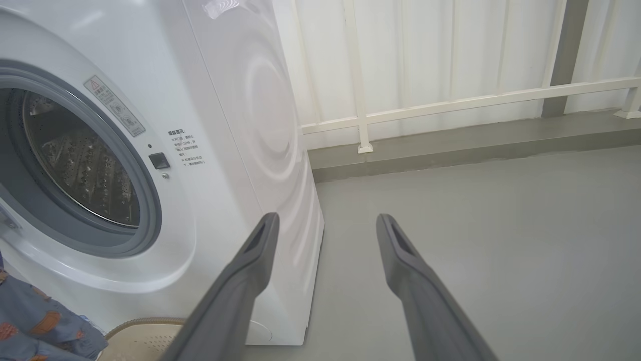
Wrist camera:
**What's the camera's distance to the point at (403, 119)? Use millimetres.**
1219 millimetres.

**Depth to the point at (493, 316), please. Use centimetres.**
50.4 centimetres.

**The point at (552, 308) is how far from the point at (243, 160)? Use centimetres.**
66.8 centimetres.

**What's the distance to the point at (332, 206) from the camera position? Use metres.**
0.982 metres.

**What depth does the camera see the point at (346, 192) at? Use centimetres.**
105.6 centimetres.

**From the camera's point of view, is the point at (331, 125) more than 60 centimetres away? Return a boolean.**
True

